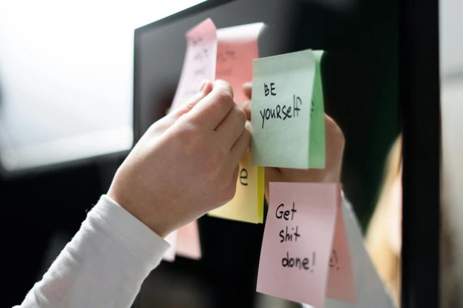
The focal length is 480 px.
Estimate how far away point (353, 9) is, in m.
0.308
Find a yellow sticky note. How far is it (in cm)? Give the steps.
Position in the image: (245, 195)
Edges: (238, 220), (250, 153)
Size in pixels = sqrt((250 - 238)^2 + (220 - 153)^2) = 68 px
Physical size: about 5.0 cm
Depth = focal length * physical size / size in pixels = 480 * 5.0 / 68 = 35.3 cm
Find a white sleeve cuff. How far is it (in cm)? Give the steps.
Position in the image: (129, 231)
Edges: (96, 203), (161, 257)
Size in pixels = sqrt((161 - 96)^2 + (257 - 203)^2) = 85 px
Physical size: about 6.0 cm
Depth = focal length * physical size / size in pixels = 480 * 6.0 / 85 = 33.9 cm
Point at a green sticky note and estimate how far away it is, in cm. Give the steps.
Position in the image: (288, 111)
Edges: (288, 167), (289, 53)
Size in pixels = sqrt((289 - 288)^2 + (167 - 53)^2) = 114 px
Physical size: about 7.4 cm
Depth = focal length * physical size / size in pixels = 480 * 7.4 / 114 = 31.2 cm
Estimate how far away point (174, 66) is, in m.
0.444
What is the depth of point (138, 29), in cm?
47.6
